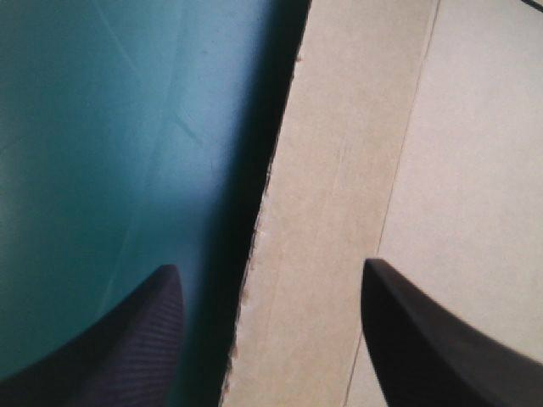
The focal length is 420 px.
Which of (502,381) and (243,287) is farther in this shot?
(243,287)

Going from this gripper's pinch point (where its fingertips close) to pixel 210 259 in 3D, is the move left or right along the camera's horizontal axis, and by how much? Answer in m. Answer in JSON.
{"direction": "left", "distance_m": 0.031}

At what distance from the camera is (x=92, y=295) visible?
7.79 inches

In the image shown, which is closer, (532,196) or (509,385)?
(509,385)

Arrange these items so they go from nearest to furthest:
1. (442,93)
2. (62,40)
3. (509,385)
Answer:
(509,385), (62,40), (442,93)

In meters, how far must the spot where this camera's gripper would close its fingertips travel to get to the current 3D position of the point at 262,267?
0.079

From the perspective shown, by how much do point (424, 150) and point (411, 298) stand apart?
18.6 cm

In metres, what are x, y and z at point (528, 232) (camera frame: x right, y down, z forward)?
(0.181, 0.035, 0.295)

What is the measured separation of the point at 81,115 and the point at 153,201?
0.166ft

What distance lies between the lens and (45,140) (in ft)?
0.614

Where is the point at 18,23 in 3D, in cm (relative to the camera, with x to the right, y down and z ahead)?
(-10.6, -6.8, 18.0)

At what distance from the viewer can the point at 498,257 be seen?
287 mm

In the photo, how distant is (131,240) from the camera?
0.664ft

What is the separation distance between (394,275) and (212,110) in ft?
0.447

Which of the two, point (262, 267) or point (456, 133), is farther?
point (456, 133)

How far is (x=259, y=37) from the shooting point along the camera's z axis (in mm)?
218

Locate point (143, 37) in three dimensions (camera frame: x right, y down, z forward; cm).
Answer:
(-5.8, -6.8, 19.8)

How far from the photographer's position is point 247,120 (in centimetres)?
21.9

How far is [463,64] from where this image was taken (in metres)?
0.267

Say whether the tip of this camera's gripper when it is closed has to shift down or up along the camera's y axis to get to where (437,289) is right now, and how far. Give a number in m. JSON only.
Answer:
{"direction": "down", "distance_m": 0.037}

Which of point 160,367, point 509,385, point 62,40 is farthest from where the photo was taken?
point 62,40

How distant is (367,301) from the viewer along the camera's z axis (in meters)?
0.111

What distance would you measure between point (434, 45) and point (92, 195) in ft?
0.699

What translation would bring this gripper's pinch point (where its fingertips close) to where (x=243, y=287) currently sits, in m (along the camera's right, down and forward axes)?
(-0.013, 0.017, 0.072)

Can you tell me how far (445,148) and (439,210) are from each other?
39mm

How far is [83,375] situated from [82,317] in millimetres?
145

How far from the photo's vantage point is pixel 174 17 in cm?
20.3
